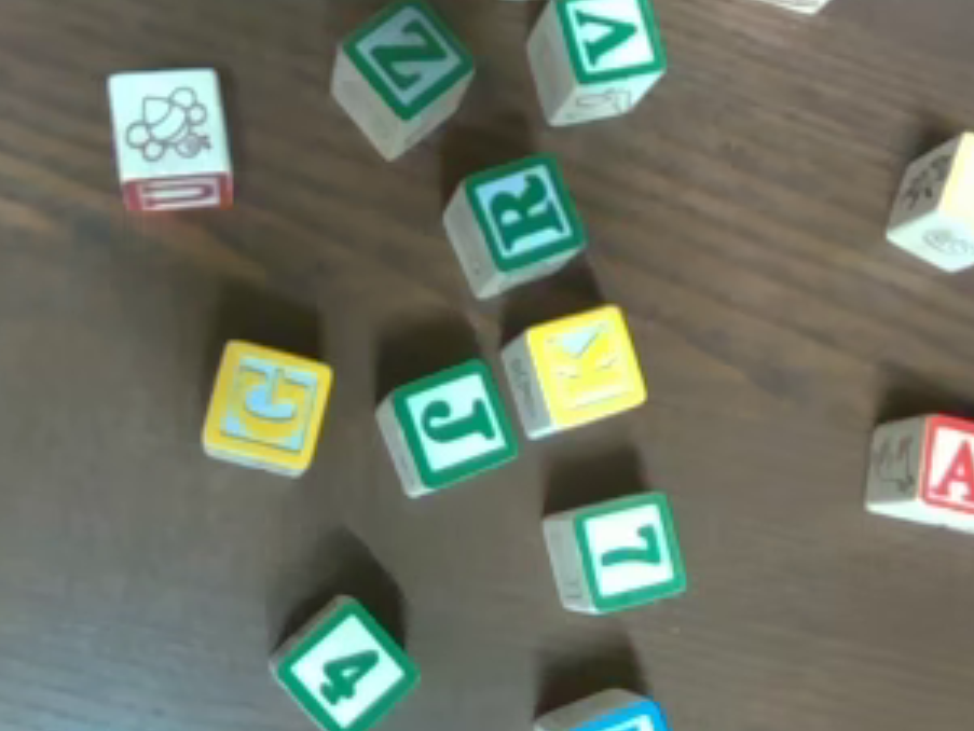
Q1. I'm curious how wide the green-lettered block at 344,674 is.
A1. 34 millimetres

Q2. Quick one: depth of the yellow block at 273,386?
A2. 287 millimetres

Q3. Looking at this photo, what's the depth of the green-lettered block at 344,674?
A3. 286 millimetres

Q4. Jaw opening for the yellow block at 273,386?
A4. 30 millimetres

